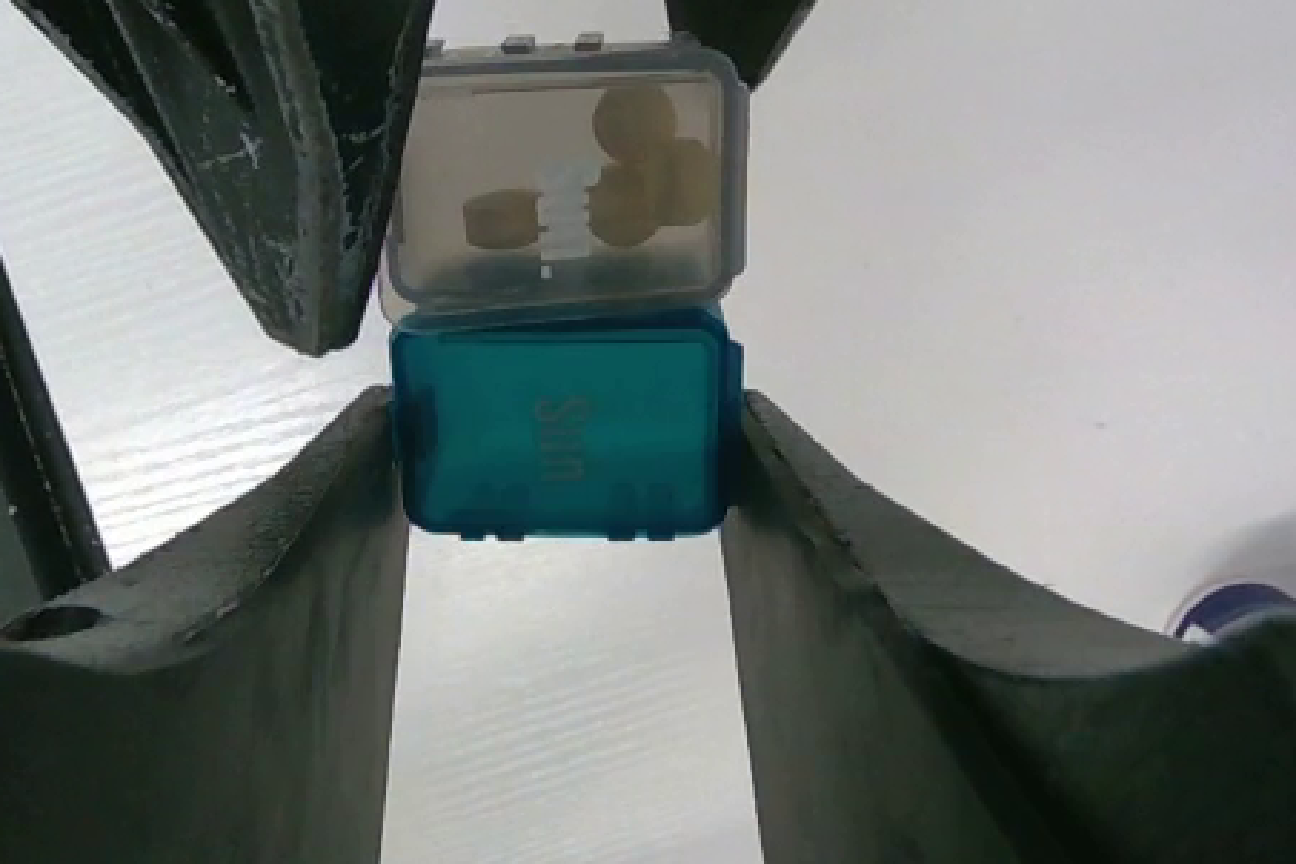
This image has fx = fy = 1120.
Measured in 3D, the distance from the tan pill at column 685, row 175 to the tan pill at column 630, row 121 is 8 mm.
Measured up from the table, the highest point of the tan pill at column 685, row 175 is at 216 mm.
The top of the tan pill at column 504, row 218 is 215 mm above the table.
